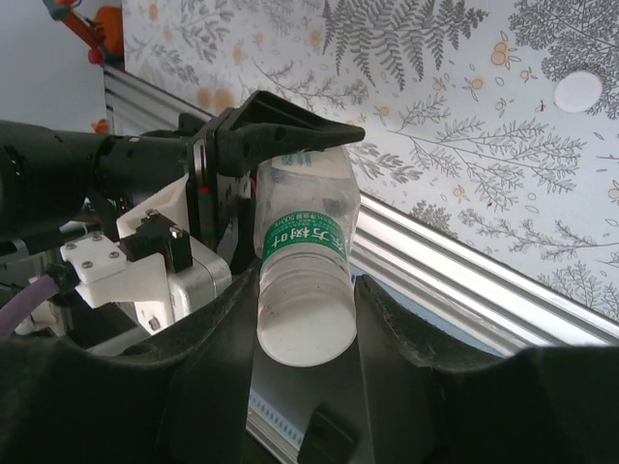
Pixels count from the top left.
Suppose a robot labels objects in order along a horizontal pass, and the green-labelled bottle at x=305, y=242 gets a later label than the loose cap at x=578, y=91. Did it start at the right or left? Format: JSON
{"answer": "right"}
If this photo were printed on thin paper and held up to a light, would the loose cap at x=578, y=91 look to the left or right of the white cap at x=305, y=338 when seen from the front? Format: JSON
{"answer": "right"}
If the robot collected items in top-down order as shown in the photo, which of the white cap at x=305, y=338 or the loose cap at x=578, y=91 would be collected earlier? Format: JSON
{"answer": "the loose cap"}
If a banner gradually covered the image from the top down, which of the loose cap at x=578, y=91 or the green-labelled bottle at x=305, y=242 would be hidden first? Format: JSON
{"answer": "the loose cap"}
